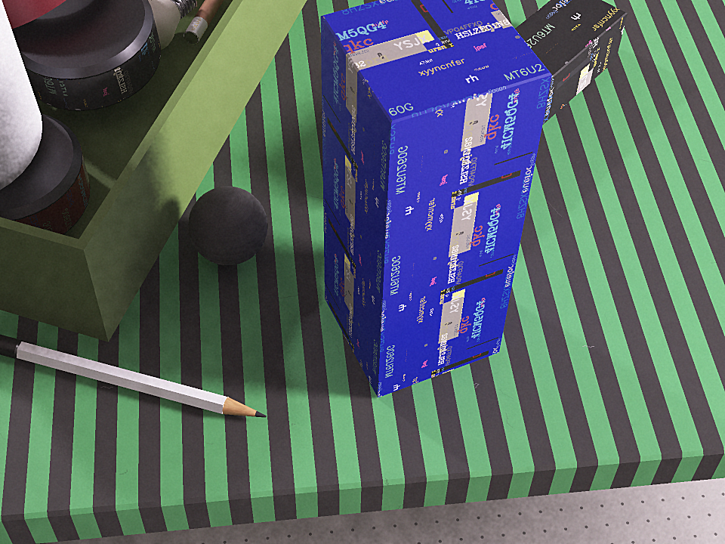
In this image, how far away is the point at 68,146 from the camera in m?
0.638

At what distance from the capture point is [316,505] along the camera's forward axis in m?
0.564

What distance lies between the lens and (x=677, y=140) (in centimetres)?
70.3

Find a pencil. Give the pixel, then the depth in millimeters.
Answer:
(124, 378), 578 millimeters

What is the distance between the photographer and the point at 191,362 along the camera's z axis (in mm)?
596

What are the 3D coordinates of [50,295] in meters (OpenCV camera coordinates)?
(-0.158, 0.012, 0.587)

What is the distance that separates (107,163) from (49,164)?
0.176 feet

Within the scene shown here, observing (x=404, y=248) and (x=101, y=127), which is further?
(x=101, y=127)

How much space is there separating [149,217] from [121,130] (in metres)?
0.106

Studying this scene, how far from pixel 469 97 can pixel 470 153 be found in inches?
1.24

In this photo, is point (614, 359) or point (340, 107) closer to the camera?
point (340, 107)

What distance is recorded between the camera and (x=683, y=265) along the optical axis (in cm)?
64.2

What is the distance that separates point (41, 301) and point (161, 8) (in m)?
0.224

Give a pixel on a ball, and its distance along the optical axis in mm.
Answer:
(227, 225), 605 mm

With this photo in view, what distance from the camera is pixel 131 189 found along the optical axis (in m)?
0.580

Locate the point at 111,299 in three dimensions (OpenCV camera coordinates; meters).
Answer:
(-0.128, 0.014, 0.592)

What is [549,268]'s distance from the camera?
0.639 meters

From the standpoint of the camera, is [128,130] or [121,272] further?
[128,130]

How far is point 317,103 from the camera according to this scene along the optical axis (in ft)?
2.357
